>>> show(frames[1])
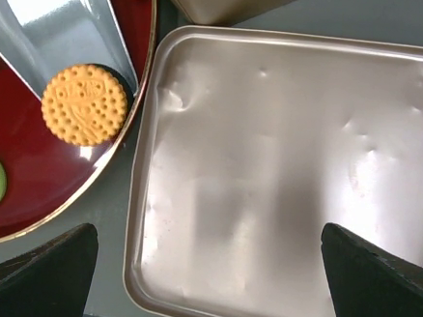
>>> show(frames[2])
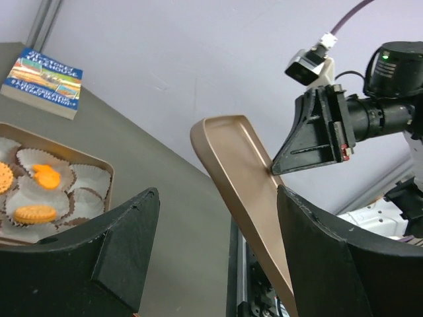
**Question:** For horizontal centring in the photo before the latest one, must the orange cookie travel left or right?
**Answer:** Right

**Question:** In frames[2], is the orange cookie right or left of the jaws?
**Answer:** Left

